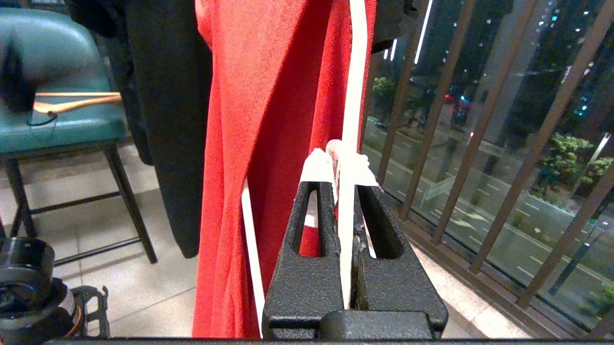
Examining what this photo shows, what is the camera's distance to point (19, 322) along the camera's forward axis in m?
0.405

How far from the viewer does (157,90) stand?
440mm

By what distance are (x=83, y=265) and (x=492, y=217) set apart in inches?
56.78

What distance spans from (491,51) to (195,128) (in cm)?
69.2

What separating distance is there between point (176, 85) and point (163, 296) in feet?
3.132

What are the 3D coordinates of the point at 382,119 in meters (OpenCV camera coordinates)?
(0.246, -0.179, 1.055)

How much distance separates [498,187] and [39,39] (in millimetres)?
1384

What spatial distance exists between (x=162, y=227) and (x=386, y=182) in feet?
3.312

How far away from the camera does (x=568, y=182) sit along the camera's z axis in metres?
0.668

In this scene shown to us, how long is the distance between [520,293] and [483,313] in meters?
0.103

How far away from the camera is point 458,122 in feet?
2.748

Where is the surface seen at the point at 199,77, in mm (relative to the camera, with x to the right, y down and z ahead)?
(-160, -136, 448)

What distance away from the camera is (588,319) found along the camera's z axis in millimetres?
682

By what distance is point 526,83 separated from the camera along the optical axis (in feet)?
2.262

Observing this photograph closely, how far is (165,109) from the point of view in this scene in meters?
0.452

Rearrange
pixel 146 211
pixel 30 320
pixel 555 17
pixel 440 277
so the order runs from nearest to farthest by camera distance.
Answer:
1. pixel 30 320
2. pixel 555 17
3. pixel 440 277
4. pixel 146 211

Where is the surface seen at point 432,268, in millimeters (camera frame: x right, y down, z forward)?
(371, 292, 934)

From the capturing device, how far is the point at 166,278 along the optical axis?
1.181 metres

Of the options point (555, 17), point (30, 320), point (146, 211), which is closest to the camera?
point (30, 320)

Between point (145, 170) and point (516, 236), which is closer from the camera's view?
point (516, 236)

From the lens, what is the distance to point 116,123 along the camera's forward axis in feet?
3.021

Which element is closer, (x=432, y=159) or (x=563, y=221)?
(x=563, y=221)

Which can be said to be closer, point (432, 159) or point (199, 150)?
point (199, 150)
